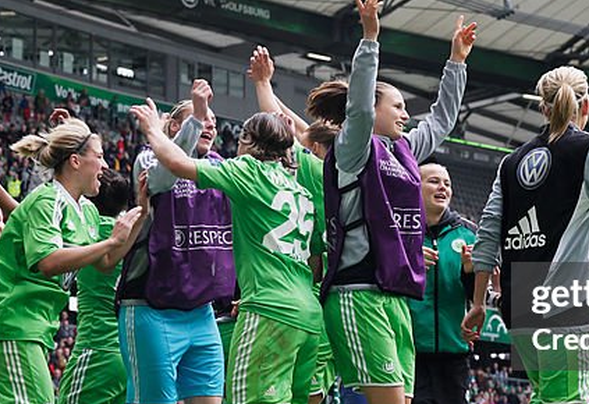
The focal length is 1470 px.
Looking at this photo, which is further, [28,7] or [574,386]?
[28,7]

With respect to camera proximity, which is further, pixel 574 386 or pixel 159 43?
pixel 159 43

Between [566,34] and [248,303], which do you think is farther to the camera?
[566,34]

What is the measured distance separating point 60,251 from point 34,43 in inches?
1087

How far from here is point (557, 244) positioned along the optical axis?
6.51 metres

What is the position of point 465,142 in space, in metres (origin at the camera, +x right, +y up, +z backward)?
(4.85, 1.67, -41.55)

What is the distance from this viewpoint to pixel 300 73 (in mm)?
38485

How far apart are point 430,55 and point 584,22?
466 cm

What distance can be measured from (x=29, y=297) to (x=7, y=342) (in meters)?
0.21

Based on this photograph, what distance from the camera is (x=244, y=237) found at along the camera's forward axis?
6506 millimetres

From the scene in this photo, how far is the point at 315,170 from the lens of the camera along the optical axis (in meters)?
7.23

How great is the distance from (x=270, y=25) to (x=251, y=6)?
67cm

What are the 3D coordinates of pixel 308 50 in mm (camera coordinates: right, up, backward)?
(327, 3544, -34525)

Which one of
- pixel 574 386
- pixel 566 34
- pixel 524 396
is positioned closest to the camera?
pixel 574 386

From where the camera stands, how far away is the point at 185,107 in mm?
7825

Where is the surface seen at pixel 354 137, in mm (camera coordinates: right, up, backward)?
(258, 279, -6341)

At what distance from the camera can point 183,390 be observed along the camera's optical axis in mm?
7241

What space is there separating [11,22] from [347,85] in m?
27.0

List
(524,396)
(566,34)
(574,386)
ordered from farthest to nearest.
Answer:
(566,34) > (524,396) > (574,386)

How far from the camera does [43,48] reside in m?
33.4

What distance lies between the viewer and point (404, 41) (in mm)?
36232

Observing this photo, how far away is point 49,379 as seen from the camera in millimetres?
6663

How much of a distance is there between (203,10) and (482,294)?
25.7 metres
